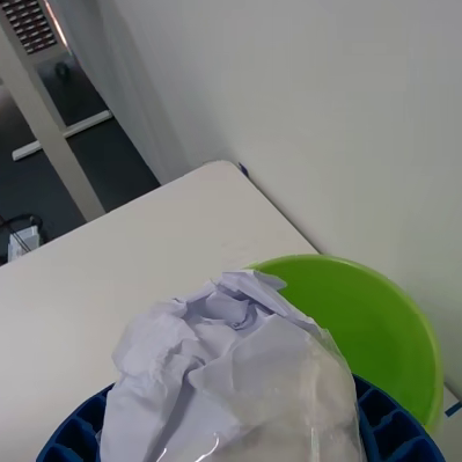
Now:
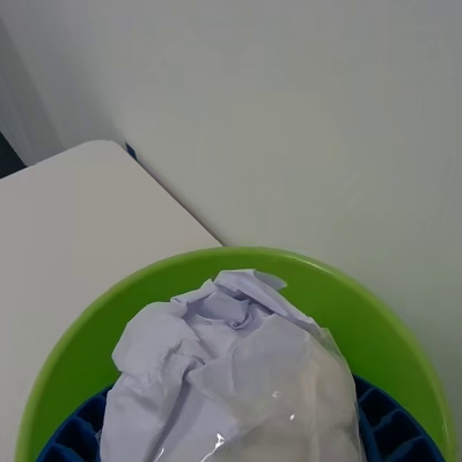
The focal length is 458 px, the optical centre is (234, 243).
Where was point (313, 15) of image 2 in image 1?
[377, 83]
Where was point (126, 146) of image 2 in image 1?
[240, 165]
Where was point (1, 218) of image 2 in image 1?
[143, 225]
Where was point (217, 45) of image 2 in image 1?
[310, 96]
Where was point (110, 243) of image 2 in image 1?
[226, 247]
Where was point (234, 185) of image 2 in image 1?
[326, 203]
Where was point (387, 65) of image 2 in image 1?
[430, 122]
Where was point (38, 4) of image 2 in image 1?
[172, 50]
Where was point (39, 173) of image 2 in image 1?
[171, 189]
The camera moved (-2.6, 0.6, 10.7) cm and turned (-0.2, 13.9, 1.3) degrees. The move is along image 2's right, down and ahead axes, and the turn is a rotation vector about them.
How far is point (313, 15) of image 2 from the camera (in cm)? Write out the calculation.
In image 1: (377, 83)
Lens distortion: small
With the camera's turn undone = (377, 83) rotated by (0.2, -13.9, -1.3) degrees = (258, 86)
Shift in y = 86 - 15 = 71 px
Pixels from centre = 86 - 243 = -157 px
Depth = (focal length * move down - pixels from centre * move ahead) / shift = (458 * 0.6 - (-157) * 10.7) / 71 = (274.8 - (-1679.9)) / 71 = 1954.7 / 71 = 27.5 cm
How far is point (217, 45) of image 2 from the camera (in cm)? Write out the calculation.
In image 1: (310, 96)
Lens distortion: small
With the camera's turn undone = (310, 96) rotated by (0.2, -13.9, -1.3) degrees = (195, 95)
Shift in y = 95 - 45 = 50 px
Pixels from centre = 95 - 243 = -148 px
Depth = (focal length * move down - pixels from centre * move ahead) / shift = (458 * 0.6 - (-148) * 10.7) / 50 = (274.8 - (-1583.6)) / 50 = 1858.4 / 50 = 37.2 cm
